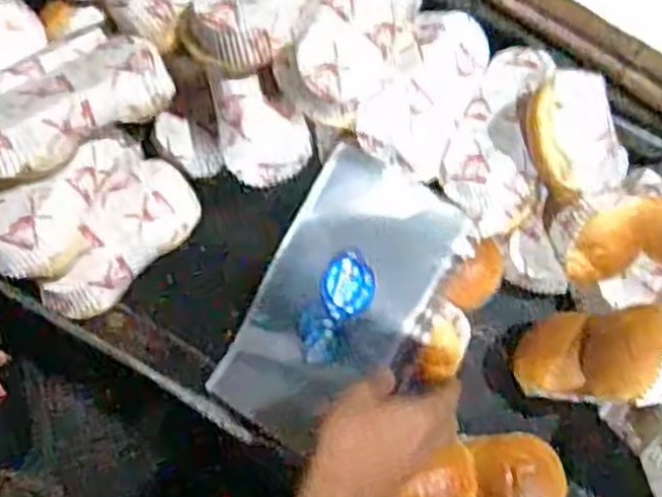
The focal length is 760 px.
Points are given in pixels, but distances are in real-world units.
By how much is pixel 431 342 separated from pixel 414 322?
0.065 feet

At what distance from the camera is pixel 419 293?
22.20 inches

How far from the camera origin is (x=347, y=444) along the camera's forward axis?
42.7 cm

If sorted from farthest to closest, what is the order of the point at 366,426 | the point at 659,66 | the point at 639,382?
the point at 659,66 → the point at 639,382 → the point at 366,426

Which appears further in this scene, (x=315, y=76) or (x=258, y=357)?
(x=258, y=357)

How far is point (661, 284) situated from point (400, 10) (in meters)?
0.294

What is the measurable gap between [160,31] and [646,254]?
403 mm

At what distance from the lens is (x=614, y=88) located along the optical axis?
1.914ft

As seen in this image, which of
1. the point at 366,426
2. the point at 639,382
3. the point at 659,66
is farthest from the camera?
the point at 659,66

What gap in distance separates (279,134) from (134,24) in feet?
0.431

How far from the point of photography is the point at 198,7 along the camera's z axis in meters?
0.536

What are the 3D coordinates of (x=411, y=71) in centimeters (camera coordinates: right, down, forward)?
(5.9, -13.0, 56.9)

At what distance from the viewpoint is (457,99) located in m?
0.578

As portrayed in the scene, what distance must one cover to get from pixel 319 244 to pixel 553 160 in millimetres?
180

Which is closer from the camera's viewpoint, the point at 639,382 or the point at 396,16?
the point at 639,382

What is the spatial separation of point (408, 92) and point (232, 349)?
235mm

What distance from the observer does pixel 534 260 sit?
0.608 metres

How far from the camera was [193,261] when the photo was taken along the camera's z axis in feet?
2.045

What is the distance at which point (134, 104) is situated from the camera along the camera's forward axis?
0.551m

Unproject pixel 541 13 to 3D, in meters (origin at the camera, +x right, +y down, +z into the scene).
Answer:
(0.161, -0.178, 0.587)

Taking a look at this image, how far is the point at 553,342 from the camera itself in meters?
0.564

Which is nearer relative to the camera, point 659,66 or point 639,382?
point 639,382

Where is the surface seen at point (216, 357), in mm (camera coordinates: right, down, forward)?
(-90, 86, 600)
